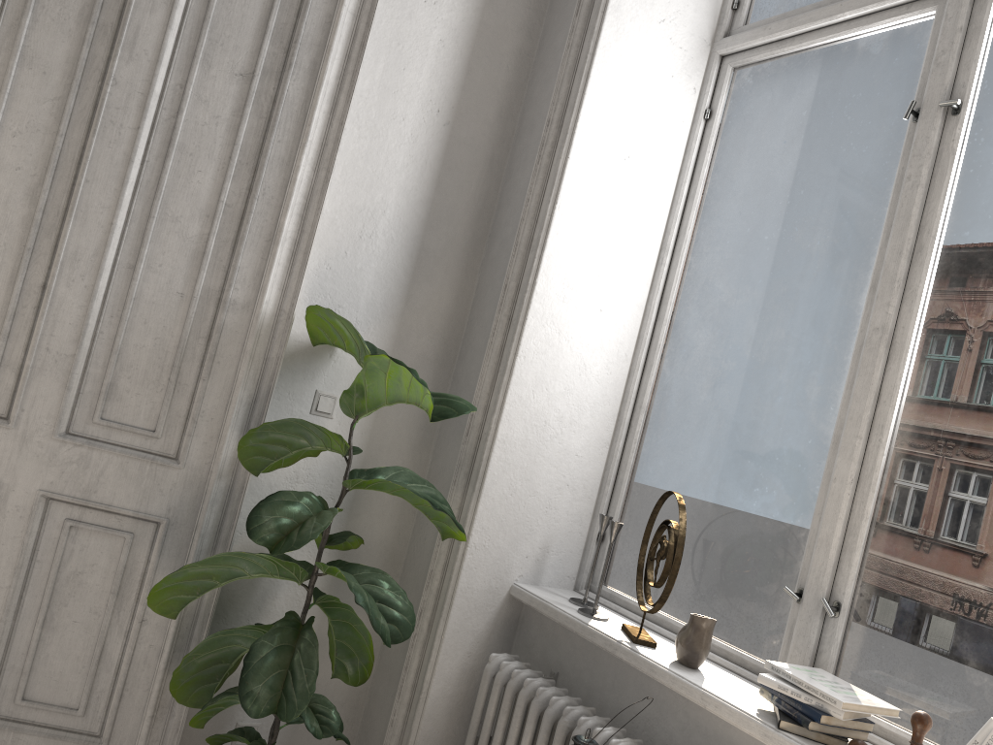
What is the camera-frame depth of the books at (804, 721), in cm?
195.5
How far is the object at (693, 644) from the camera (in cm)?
226.2
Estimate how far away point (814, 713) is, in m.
1.94
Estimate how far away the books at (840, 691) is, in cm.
194.1
